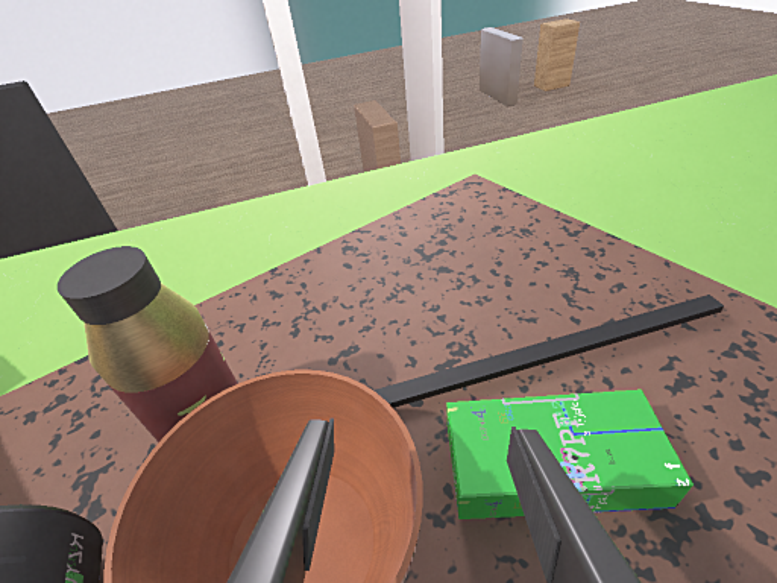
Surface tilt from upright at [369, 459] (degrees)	28
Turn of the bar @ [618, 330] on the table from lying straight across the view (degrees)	15
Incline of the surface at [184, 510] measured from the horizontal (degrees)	66
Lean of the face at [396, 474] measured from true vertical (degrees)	22
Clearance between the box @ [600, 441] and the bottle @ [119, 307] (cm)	10.1
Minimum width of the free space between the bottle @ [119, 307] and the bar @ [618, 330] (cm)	0.5
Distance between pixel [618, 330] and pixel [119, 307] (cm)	24.3
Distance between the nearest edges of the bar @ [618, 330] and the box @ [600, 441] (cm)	2.0
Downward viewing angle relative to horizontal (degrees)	41
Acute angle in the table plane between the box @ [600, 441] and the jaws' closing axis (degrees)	3
